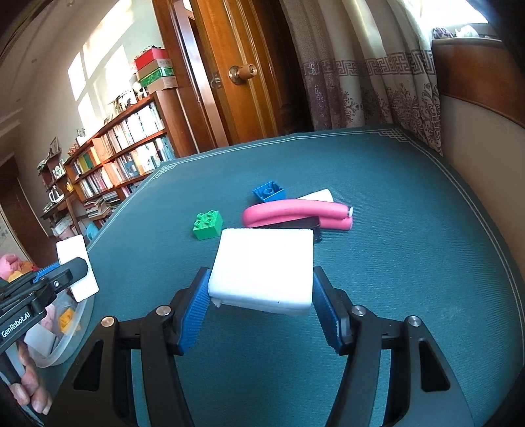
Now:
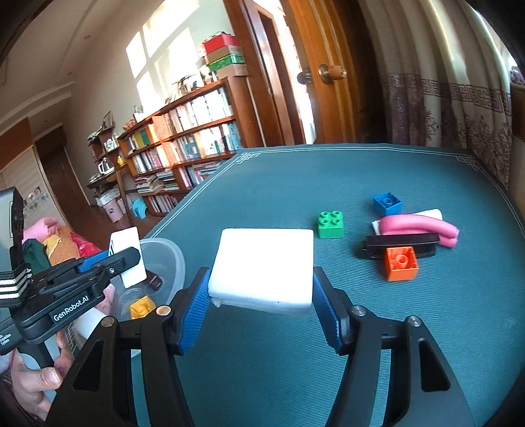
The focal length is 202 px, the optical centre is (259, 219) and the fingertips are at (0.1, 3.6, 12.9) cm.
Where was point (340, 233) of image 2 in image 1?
[214, 232]
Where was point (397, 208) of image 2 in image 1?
[276, 197]
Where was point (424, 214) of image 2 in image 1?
[304, 197]
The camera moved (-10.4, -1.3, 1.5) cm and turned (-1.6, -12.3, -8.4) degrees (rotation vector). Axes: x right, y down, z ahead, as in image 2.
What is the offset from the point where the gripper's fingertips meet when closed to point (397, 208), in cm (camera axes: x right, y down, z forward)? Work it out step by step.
Match in image 1: (276, 197)
Lens distortion: too large to triangulate
Depth by eye ≈ 22.7 cm
Right of the camera ≈ 18.8 cm
Down from the camera ≈ -1.4 cm
From the fingertips = (right, down, depth) − fingertips = (18.8, -1.4, 22.7) − (0.1, 3.6, 12.9) = (18.7, -5.0, 9.8) cm
Between the fingers? no
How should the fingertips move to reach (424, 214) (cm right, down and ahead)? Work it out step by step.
Match in image 1: (304, 197)
Lens distortion: too large to triangulate
Depth by eye ≈ 19.3 cm
Right of the camera ≈ 21.1 cm
Down from the camera ≈ -0.6 cm
From the fingertips = (right, down, depth) − fingertips = (21.1, -0.6, 19.3) − (0.1, 3.6, 12.9) = (21.0, -4.2, 6.4) cm
Between the fingers? no
